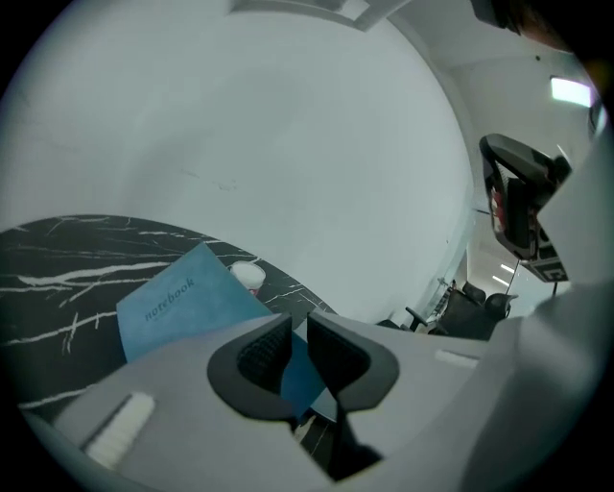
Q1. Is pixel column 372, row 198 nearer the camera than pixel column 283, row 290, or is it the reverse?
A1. Pixel column 283, row 290

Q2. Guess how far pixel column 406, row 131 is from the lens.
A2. 56.7cm

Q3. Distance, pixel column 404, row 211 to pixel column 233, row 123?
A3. 91.4cm

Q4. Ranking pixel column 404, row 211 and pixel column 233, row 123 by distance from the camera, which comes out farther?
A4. Pixel column 404, row 211

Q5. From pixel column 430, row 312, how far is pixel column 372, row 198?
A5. 213.3cm

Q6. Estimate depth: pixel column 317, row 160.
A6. 48.2cm

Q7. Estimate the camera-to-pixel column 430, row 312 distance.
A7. 157.6cm

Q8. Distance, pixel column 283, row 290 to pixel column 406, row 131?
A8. 97.0cm

